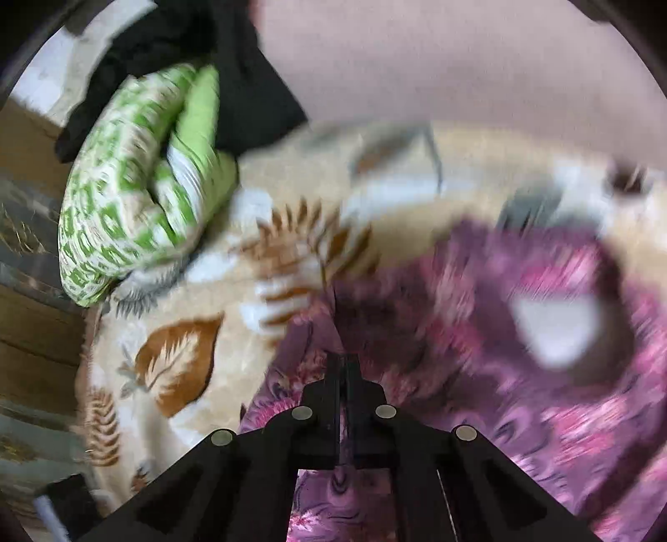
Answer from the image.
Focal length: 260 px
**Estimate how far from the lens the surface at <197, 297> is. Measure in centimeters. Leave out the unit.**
24.5

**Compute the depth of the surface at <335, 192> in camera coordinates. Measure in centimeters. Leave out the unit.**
19.9

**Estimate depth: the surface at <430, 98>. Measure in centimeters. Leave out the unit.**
12.6

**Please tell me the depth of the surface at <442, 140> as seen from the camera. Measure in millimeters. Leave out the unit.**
146

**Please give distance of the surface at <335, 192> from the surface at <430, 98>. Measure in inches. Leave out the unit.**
4.2

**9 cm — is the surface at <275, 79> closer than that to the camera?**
no

